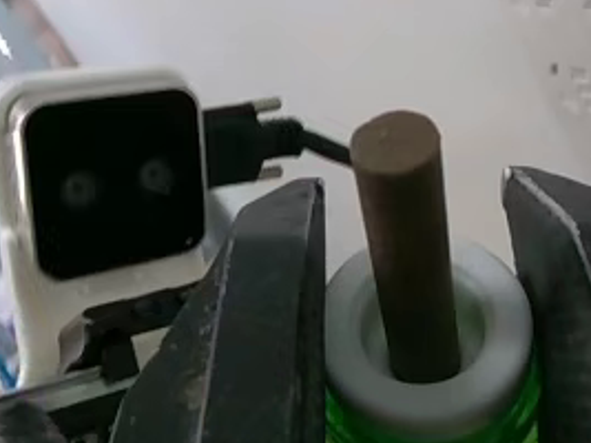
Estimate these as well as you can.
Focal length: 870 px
So how long's the dark wick stick?
Options: 8.3cm | 3.9cm | 2.6cm | 5.7cm
-> 2.6cm
